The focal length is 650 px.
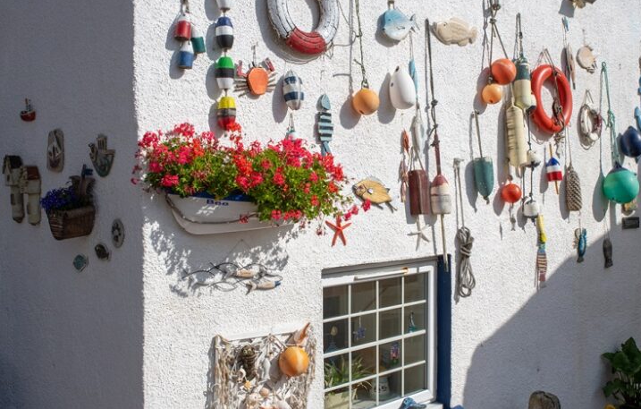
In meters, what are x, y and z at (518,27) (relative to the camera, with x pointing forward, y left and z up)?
(5.60, -1.75, 1.56)

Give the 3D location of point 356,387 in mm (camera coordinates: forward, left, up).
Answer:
(4696, -260, -1308)

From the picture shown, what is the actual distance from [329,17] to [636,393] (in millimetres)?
4857

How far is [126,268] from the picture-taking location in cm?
364

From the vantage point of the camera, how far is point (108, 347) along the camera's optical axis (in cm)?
378

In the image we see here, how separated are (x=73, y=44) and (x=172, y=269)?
5.15 feet

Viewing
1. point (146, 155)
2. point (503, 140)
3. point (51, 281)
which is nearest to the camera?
point (146, 155)

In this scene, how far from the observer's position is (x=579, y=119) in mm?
6205

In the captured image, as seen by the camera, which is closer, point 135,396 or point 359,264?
point 135,396

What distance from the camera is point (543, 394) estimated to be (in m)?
5.16

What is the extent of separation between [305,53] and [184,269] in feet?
5.03

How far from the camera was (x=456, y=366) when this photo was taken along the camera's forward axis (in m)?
5.00

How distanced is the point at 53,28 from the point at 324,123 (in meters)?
1.84

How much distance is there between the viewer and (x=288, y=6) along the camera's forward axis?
160 inches

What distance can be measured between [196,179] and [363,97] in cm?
140

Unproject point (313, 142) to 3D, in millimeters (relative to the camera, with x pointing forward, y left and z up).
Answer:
(4188, 44, 398)

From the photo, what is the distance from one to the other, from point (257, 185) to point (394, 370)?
6.77 feet

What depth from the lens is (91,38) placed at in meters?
3.88

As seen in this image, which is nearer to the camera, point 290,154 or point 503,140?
point 290,154

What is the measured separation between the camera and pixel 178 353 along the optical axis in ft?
12.0

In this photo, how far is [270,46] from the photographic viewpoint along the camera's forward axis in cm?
400

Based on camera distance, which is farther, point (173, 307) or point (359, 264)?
point (359, 264)

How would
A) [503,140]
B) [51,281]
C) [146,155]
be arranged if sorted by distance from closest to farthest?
[146,155] < [51,281] < [503,140]
